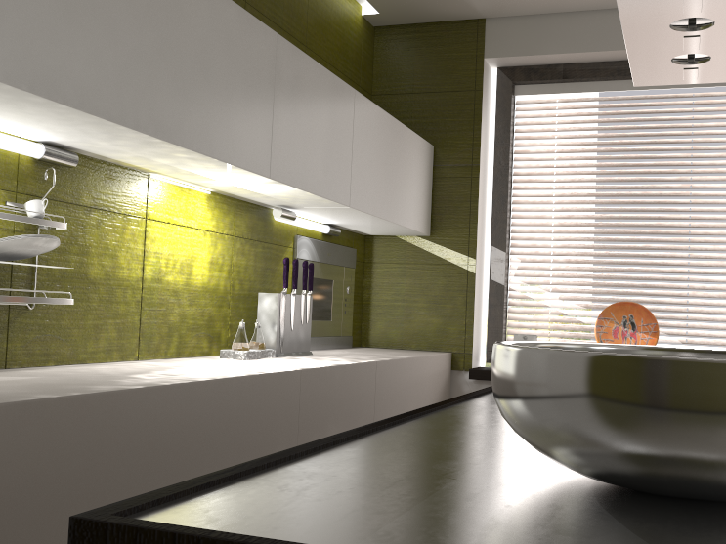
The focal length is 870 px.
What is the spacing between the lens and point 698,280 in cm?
388

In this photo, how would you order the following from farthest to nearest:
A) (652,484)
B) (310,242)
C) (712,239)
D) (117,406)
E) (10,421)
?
(712,239) > (310,242) > (117,406) > (10,421) > (652,484)

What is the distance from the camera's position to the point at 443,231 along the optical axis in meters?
4.11

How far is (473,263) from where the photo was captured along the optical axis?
13.3 ft

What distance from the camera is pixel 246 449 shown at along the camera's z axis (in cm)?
216

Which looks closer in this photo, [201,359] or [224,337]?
[201,359]

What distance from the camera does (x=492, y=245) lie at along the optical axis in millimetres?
4185

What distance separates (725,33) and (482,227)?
2065mm

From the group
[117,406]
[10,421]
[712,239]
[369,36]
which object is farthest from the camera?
[369,36]

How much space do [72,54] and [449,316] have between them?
2.64 metres

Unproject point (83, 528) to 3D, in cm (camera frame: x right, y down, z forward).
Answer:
(-15, 14, 48)

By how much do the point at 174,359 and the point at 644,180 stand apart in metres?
2.41

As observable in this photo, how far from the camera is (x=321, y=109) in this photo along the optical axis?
9.41 feet

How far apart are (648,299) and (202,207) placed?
2.19m

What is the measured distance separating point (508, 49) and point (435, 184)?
0.71 meters

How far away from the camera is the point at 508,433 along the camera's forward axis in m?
0.95

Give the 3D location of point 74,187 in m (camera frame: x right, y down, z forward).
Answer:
(-0.74, -0.22, 2.23)

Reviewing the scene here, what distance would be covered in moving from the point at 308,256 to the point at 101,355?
1.35 m

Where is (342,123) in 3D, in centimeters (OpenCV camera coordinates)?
(-7, -52, 304)

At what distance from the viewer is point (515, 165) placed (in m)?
4.22

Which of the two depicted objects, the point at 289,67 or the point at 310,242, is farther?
the point at 310,242

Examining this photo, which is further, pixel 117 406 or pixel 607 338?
pixel 607 338

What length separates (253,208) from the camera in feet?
10.3
